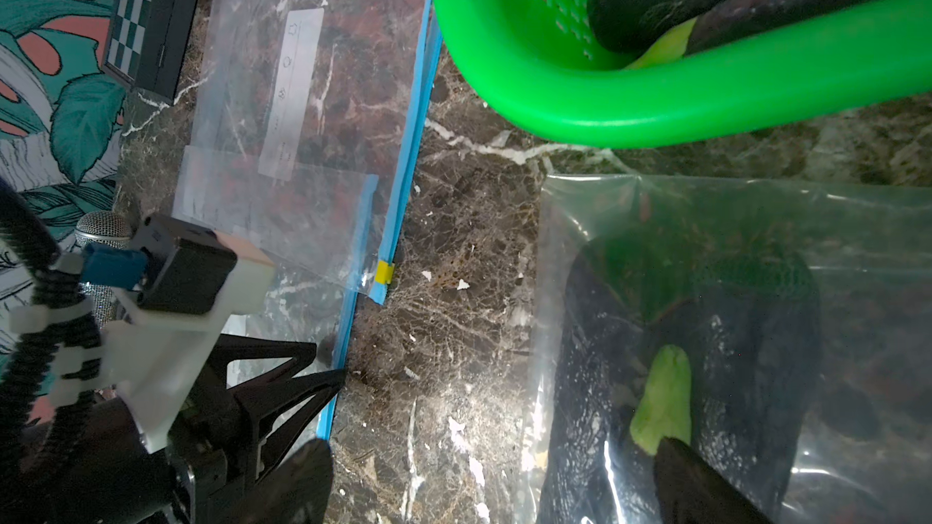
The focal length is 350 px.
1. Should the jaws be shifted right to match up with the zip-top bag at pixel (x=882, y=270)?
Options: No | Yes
Yes
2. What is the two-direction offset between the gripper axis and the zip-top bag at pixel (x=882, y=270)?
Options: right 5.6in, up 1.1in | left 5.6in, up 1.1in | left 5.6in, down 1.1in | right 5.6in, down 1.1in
right 5.6in, up 1.1in
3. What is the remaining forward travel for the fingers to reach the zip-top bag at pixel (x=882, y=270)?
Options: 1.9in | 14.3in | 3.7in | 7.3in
1.9in
